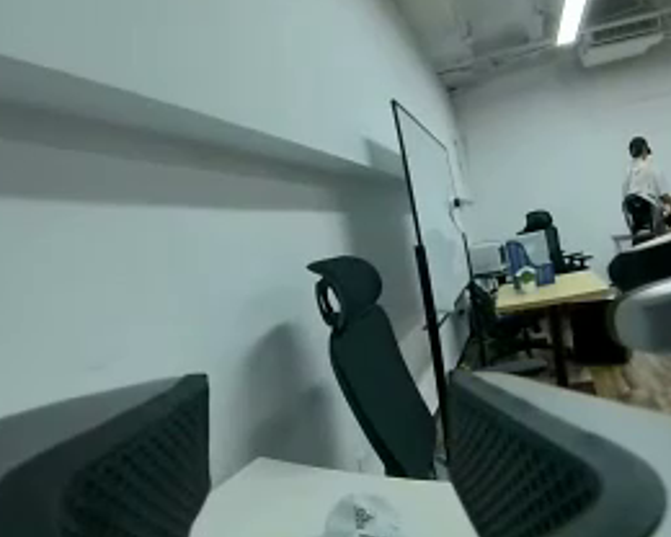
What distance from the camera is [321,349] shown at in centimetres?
129.7

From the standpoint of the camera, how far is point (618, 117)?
12.752ft

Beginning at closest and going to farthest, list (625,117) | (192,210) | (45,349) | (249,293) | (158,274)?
(45,349) → (158,274) → (192,210) → (249,293) → (625,117)

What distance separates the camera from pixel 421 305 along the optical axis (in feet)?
8.088

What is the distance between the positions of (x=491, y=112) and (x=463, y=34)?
4.610 feet

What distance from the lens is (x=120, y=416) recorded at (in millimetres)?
73

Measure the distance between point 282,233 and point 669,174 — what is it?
15.972 ft

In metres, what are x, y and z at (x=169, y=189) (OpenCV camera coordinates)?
(-0.360, -0.161, 0.787)

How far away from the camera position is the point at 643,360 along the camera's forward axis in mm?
2413

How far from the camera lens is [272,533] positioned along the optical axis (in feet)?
1.915

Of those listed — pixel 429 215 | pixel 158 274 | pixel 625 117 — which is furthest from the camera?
pixel 625 117

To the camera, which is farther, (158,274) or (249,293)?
(249,293)

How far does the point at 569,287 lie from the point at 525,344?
1063 mm

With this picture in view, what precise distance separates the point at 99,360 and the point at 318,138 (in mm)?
829

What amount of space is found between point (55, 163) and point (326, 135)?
0.799m

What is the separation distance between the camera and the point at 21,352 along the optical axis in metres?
0.499

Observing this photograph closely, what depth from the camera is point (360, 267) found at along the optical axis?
1.070 m

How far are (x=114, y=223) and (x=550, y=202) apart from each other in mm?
4763

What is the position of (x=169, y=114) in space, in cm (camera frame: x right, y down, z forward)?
(-31.4, -27.8, 65.2)

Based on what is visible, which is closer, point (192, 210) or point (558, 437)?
point (558, 437)

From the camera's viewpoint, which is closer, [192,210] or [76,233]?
[76,233]

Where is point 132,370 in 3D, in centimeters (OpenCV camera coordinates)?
(-36.7, 19.8, 67.7)

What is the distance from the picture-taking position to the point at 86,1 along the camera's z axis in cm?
43.9
